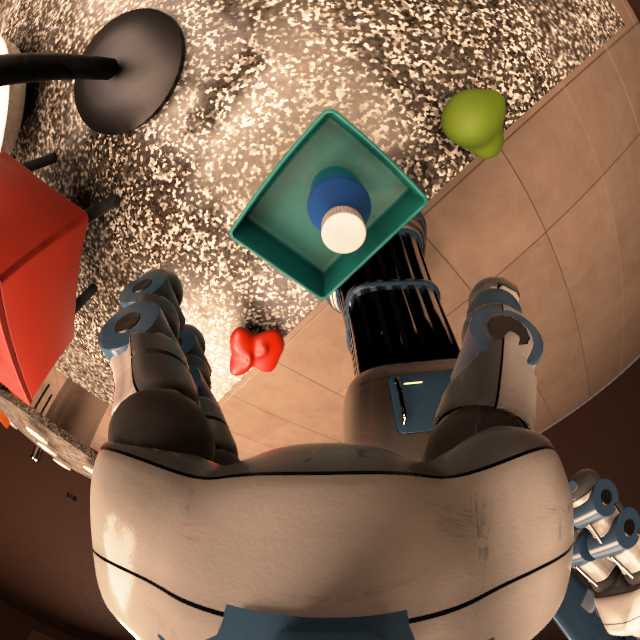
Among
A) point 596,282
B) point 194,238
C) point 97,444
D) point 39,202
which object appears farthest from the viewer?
point 97,444

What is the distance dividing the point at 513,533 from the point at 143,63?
0.394 m

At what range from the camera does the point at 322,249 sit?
0.333m

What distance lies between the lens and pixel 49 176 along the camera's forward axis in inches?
9.31

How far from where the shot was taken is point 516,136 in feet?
2.859

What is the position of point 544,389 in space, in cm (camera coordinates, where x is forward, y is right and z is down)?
(212.2, 229.4, 71.0)

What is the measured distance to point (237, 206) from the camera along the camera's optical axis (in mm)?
300

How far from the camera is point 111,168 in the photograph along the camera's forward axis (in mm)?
251

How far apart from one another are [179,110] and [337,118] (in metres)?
0.183

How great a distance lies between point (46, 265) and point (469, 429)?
1.058 feet

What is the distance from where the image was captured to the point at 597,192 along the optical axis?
0.936m

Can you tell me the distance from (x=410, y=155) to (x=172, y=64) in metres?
0.283

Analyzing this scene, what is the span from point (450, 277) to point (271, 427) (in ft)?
6.451

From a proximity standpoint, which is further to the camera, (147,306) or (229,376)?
(229,376)

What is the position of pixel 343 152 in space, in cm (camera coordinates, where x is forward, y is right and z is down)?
(25.8, 2.5, -17.8)

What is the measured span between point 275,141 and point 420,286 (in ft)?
2.138

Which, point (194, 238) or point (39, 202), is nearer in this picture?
point (39, 202)

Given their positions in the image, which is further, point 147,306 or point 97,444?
point 97,444

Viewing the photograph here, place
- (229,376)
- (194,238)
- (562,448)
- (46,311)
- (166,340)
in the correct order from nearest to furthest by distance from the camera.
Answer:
(166,340)
(46,311)
(194,238)
(229,376)
(562,448)

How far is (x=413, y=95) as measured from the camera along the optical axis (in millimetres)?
213

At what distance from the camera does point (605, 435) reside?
1.966 metres

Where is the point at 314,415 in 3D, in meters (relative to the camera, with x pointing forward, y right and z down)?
(2.243, -0.046, 0.804)

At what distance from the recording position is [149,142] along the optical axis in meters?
0.239
